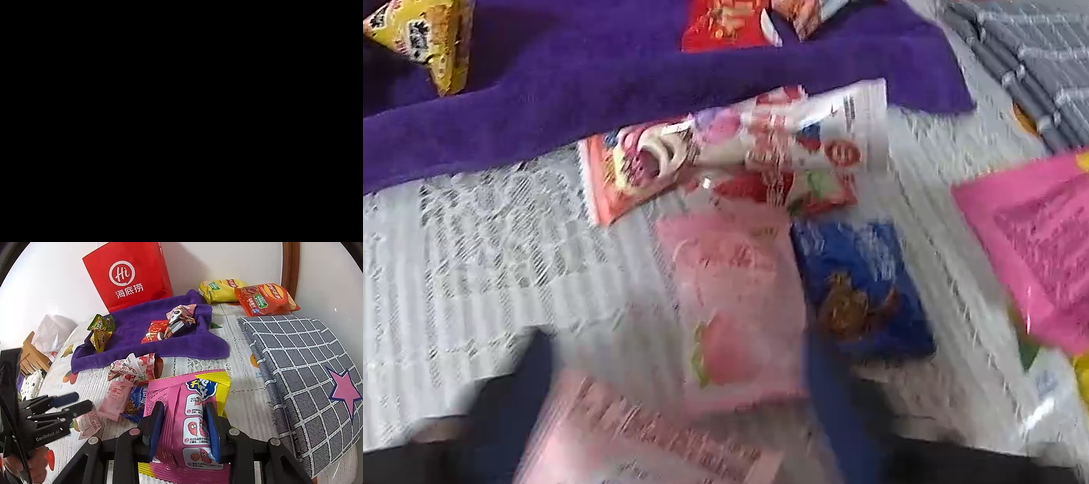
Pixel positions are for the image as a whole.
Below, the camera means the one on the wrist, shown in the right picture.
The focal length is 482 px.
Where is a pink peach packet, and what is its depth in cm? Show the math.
Pixel: (738, 303)
Edge pixels: (676, 308), (801, 284)
Size in pixels = √((801 - 676)² + (308 - 284)²) = 127 px
Real size ≈ 4.6 cm
Distance from the camera = focal length × real size / size in pixels = 482 × 4.6 / 127 = 17.5 cm
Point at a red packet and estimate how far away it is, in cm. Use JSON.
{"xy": [726, 5], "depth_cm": 24.8}
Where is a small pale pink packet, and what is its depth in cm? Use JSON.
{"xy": [640, 468], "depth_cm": 12.6}
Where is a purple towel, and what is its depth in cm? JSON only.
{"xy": [570, 46], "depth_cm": 23.9}
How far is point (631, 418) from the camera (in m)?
0.137
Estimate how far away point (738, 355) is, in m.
0.151
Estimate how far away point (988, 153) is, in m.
0.247
